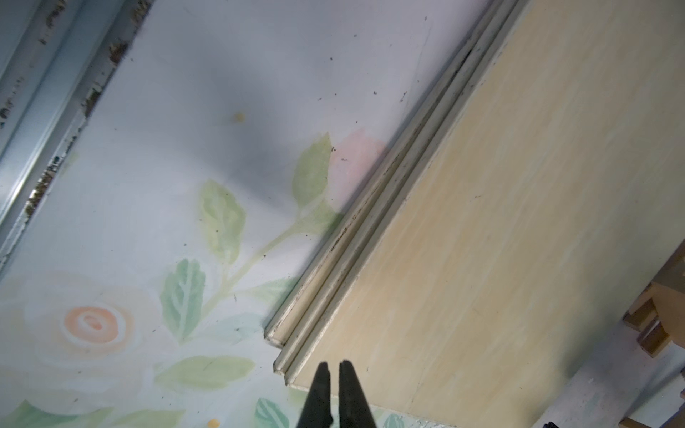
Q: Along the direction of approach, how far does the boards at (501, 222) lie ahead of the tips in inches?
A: Approximately 3.5 inches.
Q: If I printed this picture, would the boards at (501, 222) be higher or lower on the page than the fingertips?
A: Higher.
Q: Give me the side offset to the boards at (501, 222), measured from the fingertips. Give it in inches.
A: Right: 4.6 inches.
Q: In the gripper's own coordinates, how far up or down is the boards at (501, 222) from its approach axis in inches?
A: Up: 0.6 inches.
